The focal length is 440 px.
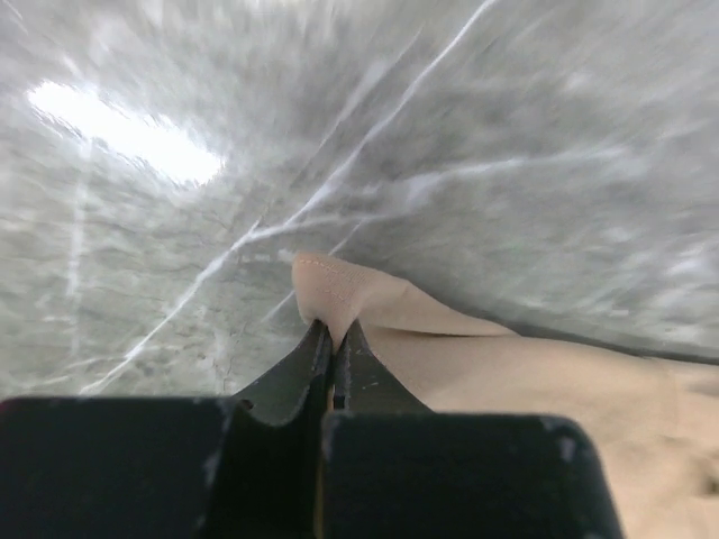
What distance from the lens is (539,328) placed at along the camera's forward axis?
0.670 ft

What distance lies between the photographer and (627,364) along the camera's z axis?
0.208 m

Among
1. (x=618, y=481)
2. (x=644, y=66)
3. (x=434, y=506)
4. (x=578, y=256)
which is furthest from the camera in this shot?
(x=618, y=481)

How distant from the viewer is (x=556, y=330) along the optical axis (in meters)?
0.206

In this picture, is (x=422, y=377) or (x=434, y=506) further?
(x=422, y=377)

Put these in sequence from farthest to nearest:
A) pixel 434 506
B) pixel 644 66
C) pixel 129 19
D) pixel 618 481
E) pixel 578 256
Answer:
pixel 618 481 → pixel 578 256 → pixel 644 66 → pixel 129 19 → pixel 434 506

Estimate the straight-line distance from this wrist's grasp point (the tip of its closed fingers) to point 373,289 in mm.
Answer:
17

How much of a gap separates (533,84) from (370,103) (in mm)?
58

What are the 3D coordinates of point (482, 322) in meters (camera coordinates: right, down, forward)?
(0.052, 0.021, 0.184)

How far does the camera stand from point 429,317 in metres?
0.170

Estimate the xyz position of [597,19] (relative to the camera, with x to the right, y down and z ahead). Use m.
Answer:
(0.080, -0.085, 0.146)

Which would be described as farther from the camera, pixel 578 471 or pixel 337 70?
pixel 337 70

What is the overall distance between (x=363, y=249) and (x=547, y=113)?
8.4 cm

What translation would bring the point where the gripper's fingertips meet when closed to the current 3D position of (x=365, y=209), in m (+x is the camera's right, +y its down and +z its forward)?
(0.009, -0.041, 0.016)

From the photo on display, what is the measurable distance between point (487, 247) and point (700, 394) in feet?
0.493

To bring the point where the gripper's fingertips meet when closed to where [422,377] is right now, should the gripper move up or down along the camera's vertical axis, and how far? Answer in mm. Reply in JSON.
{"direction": "down", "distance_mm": 25}

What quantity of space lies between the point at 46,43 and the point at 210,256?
0.080 metres

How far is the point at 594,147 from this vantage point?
0.167 m

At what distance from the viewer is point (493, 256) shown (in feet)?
0.599

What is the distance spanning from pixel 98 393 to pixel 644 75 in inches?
9.79

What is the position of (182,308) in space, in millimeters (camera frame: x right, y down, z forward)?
(-69, 14, 173)

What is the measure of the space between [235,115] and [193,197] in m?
0.032

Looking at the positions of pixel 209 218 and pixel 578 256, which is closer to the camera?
pixel 209 218

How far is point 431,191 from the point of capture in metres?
0.165

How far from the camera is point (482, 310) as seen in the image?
195 mm

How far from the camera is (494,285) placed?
189mm

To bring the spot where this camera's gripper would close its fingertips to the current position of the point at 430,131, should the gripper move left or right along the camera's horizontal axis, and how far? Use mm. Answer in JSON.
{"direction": "right", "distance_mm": 32}
